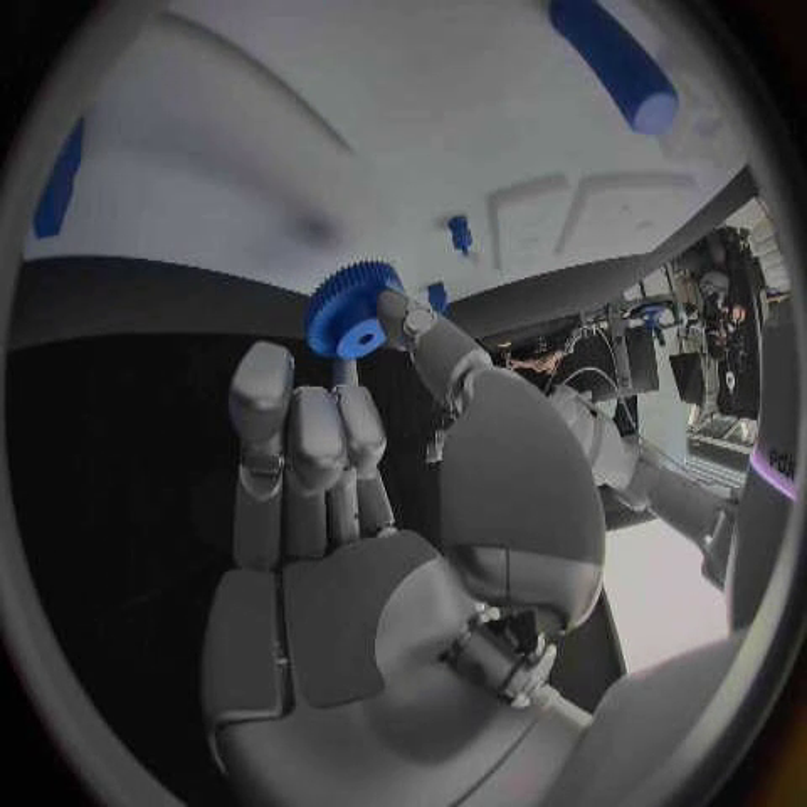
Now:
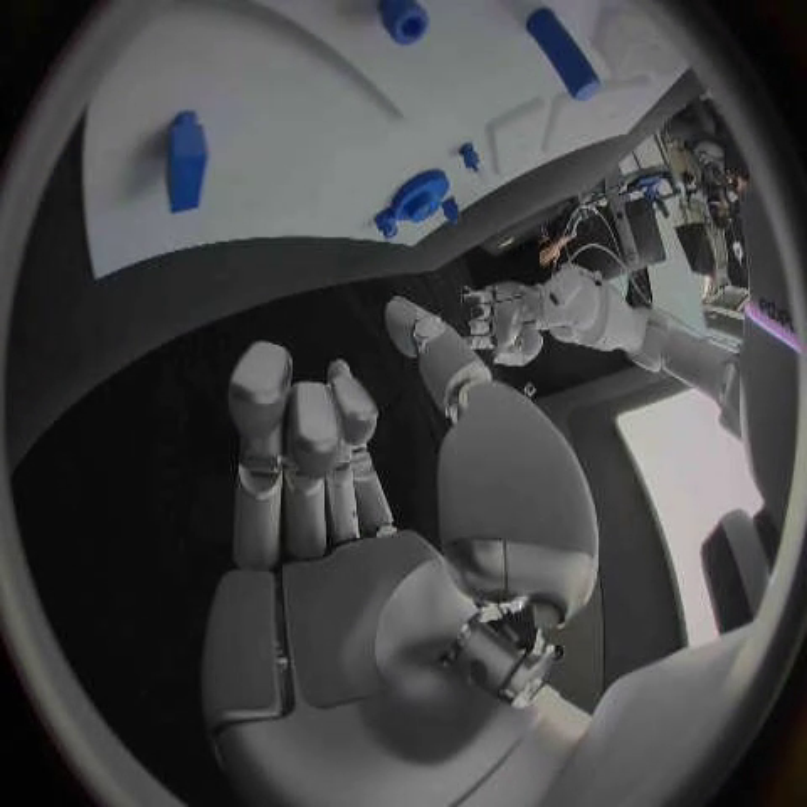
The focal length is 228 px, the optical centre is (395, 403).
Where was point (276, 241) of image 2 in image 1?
[211, 276]
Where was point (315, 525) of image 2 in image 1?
moved
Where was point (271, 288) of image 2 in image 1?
[219, 323]
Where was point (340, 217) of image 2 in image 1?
[288, 270]
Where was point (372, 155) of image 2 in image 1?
[316, 198]
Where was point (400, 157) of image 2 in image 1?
[361, 210]
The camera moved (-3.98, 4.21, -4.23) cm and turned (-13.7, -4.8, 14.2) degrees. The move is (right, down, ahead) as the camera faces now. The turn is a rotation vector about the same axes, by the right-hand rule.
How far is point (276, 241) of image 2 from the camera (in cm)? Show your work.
Match in image 1: (211, 276)
Lens distortion: too large to triangulate
Depth by eye ≈ 16.0 cm
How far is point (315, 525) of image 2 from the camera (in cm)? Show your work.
Match in image 1: it moved, so can't triangulate
Depth by eye ≈ 8.1 cm
